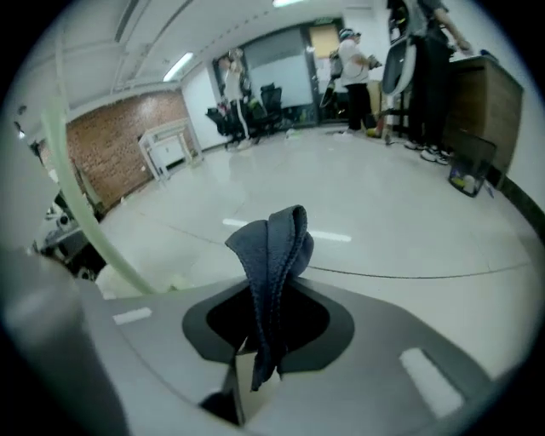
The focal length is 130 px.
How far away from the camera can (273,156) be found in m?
0.984

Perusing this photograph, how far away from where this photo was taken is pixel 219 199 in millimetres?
566

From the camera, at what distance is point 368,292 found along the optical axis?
0.554ft

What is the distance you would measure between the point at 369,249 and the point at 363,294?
0.100 metres

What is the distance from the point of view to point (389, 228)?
0.823 feet

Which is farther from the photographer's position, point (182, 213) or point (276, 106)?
point (276, 106)

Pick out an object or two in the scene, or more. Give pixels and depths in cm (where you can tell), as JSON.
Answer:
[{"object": "handle", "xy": [79, 212]}, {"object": "dark blue cloth", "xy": [274, 255], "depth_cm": 9.3}]

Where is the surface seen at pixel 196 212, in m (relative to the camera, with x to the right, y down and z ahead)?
(-0.342, -0.005, 0.523)

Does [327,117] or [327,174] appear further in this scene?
[327,117]

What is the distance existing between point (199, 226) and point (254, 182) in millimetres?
328

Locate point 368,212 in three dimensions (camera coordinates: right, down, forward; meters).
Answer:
(0.263, -0.003, 0.310)

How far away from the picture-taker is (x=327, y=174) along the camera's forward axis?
542mm

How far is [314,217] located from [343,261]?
145 millimetres

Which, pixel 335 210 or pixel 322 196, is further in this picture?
pixel 322 196

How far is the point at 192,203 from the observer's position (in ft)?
1.987

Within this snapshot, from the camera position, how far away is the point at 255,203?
47.2 cm

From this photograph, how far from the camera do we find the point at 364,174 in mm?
483

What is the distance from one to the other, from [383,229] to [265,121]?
2.630m
